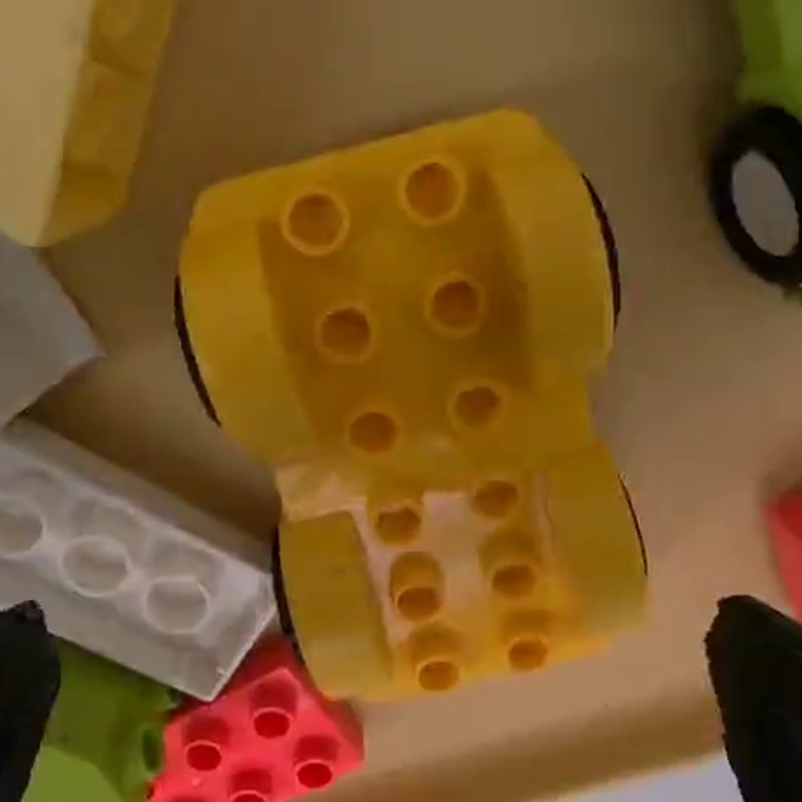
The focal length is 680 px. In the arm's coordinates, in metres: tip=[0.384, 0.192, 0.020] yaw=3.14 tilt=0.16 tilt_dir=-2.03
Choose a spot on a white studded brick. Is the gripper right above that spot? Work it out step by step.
White studded brick: pixel (91, 559)
Spot straight below the gripper: (378, 573)
Gap right in the image ≈ -0.051 m
Gap up in the image ≈ -0.003 m
Image right, in the arm's axes = (cos(yaw), sin(yaw)) = (cos(3.14), sin(3.14)) = (-1.000, 0.002)
Image up, in the arm's axes = (-sin(yaw), cos(yaw)) = (-0.002, -1.000)
Move = gap right · image right + gap up · image up = -0.051 · (-1.000, 0.002) + (-0.003) · (-0.002, -1.000) = (0.051, 0.003) m
Goal = tip + move = (0.384, 0.192) + (0.051, 0.003) = (0.435, 0.195) m
Distance to move = √(0.051² + 0.003²) = 0.051 m
Lined up (within 0.02 m)? 0.051 ≥ 0.02, so no
